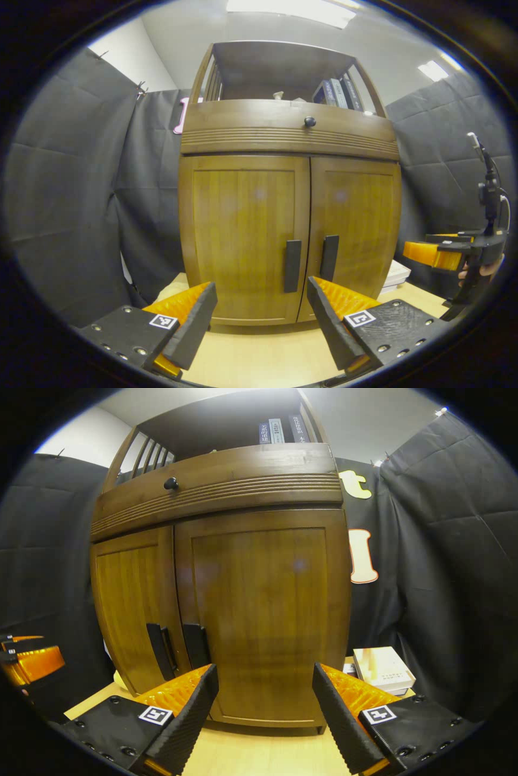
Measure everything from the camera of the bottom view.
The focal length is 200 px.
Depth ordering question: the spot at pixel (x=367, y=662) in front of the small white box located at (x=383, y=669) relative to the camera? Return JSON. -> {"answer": false}
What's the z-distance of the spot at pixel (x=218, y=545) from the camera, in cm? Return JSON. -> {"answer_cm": 28.8}
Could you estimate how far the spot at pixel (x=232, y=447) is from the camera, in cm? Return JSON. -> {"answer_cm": 64.3}
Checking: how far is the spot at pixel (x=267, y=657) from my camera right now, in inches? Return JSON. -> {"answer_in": 11.8}
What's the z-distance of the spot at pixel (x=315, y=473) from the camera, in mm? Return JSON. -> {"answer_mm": 250}
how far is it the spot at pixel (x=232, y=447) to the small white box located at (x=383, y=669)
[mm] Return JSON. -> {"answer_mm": 1146}
